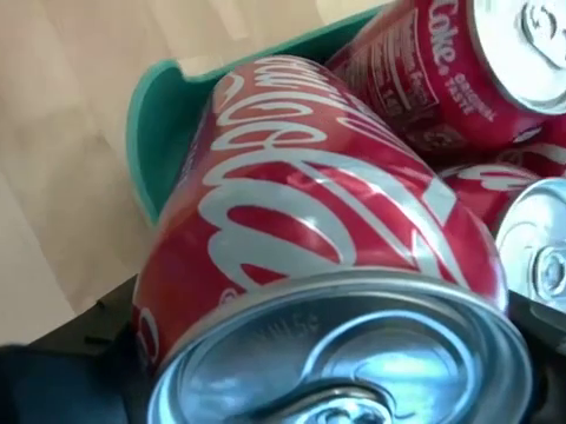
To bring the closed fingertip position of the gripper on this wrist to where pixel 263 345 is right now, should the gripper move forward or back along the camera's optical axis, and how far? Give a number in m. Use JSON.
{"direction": "back", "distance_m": 0.050}

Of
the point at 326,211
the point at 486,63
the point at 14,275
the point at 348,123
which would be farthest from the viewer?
the point at 14,275

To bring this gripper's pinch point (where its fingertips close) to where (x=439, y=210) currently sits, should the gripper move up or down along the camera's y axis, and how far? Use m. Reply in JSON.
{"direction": "up", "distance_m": 0.019}

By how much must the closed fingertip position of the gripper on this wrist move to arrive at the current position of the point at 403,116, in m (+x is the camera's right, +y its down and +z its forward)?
(0.032, -0.050, 0.017)

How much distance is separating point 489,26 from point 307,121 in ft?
0.22

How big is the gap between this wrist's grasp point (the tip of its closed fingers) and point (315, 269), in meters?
0.05

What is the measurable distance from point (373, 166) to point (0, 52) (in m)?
0.20

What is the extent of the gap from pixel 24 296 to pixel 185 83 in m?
0.12

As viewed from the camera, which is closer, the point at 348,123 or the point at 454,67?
the point at 348,123

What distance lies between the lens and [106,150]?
18.8 cm

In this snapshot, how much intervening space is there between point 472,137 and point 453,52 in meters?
0.03

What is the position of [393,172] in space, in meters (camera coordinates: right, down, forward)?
(0.019, -0.007, 0.068)

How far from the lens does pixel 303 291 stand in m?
0.06

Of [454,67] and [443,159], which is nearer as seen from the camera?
[454,67]

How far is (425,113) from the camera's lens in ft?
0.40

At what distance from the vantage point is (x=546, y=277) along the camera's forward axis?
0.345ft

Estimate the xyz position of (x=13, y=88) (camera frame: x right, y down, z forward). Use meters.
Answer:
(-0.128, -0.058, 0.175)

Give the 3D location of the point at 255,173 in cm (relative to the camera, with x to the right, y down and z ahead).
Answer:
(-0.5, -0.6, 6.4)

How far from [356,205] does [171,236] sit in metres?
0.03

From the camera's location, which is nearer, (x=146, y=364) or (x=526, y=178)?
(x=146, y=364)

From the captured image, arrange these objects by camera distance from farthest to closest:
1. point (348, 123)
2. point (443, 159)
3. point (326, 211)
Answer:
point (443, 159) > point (348, 123) > point (326, 211)

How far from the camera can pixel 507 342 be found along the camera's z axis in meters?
0.06

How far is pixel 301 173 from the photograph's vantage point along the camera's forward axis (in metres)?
0.06

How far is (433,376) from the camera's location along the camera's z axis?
66 millimetres

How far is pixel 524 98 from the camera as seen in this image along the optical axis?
0.360 ft

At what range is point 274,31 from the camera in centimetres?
22.3

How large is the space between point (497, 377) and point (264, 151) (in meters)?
0.06
